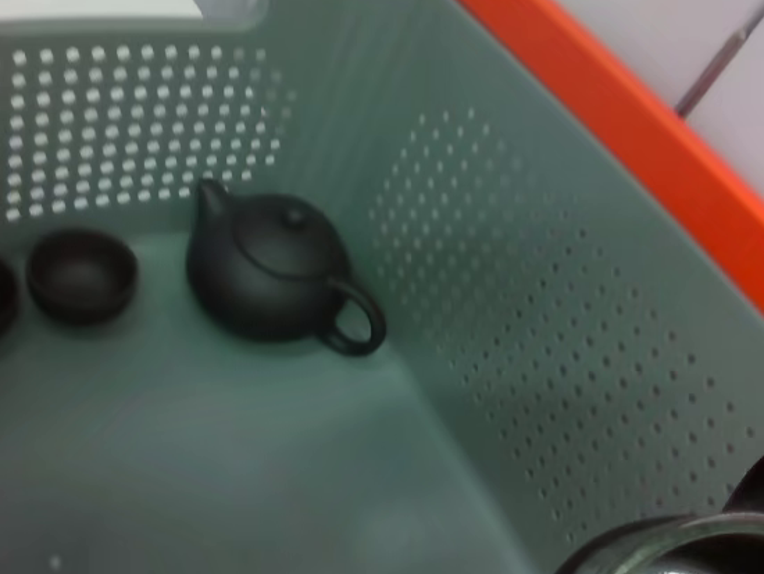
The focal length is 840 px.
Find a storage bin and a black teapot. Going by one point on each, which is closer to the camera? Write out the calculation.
Storage bin: pixel (559, 252), depth ≈ 32.5 cm
Black teapot: pixel (268, 266), depth ≈ 36.6 cm
Depths: 32.5 < 36.6
Closer: storage bin
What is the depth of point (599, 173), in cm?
30.4
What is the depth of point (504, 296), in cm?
35.5
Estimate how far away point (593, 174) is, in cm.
30.6
